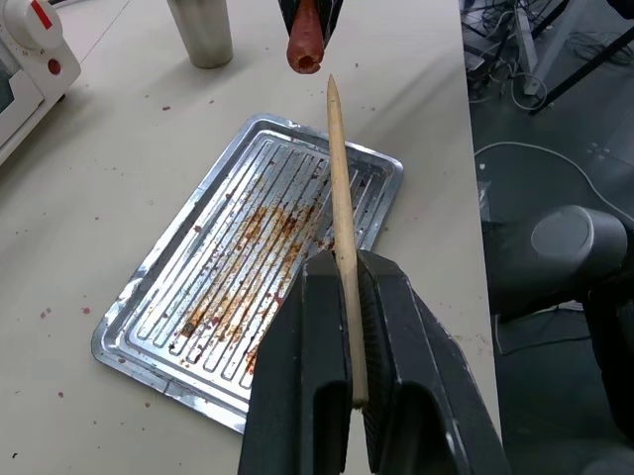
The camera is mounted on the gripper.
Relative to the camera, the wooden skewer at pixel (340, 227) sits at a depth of 10.0 centimeters.
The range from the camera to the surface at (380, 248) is 27.4 centimeters.
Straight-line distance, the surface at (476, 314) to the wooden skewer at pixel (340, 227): 17.7 centimeters.
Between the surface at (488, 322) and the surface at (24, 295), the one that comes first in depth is the surface at (488, 322).
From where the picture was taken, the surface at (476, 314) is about 24.2 centimeters away.
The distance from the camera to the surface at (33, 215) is 32.0 centimeters.
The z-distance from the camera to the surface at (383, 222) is 28.3 centimeters.
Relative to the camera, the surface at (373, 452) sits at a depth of 7.0 centimeters.
